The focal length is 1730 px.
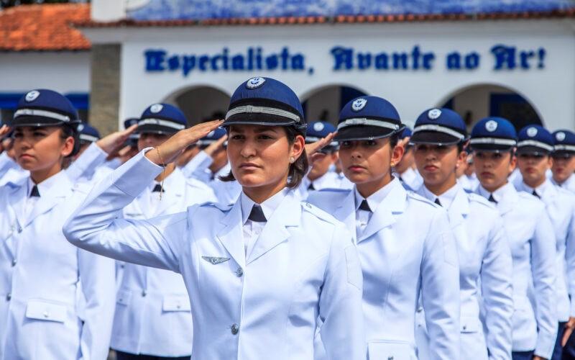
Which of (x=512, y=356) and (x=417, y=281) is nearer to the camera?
(x=417, y=281)

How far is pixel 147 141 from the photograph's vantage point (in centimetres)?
1261

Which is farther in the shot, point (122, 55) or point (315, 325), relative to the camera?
point (122, 55)

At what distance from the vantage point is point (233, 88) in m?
43.4

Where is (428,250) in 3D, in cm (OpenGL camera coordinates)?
(68, -34, -830)

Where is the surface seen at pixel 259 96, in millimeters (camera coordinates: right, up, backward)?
(-103, 308, -6406)

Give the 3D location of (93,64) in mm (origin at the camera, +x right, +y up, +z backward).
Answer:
(-4969, 2959, -44312)

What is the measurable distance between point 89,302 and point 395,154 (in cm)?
177

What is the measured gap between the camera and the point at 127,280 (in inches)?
467

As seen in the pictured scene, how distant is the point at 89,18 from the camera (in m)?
51.0

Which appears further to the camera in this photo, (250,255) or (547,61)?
(547,61)

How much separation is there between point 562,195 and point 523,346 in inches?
150

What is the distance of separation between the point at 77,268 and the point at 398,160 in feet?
5.89

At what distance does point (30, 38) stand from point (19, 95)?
6.01 ft

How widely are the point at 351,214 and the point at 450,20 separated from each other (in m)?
30.7

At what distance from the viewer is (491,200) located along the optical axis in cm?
1295

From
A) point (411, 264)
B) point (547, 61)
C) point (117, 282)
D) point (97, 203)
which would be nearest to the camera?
point (97, 203)

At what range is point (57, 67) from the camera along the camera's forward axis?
4828cm

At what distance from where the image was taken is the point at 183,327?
37.7 ft

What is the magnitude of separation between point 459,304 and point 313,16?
33.3 metres

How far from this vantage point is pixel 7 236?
31.1 ft

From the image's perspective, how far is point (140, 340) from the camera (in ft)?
37.6

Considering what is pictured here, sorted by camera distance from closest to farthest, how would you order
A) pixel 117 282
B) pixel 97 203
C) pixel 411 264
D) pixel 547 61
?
1. pixel 97 203
2. pixel 411 264
3. pixel 117 282
4. pixel 547 61
